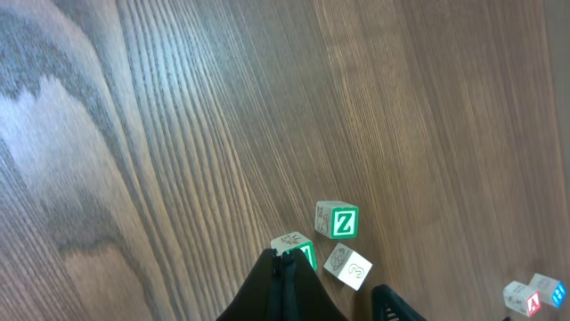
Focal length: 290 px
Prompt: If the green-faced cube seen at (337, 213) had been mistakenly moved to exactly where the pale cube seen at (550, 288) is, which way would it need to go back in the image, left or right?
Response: left

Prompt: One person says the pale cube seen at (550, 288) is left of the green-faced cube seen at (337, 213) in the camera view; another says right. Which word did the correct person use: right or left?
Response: right

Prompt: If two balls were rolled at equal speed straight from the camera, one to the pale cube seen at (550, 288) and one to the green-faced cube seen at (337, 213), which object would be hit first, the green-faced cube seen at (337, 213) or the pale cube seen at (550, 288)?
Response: the green-faced cube

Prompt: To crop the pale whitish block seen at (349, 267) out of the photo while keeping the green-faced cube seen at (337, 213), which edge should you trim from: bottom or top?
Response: bottom

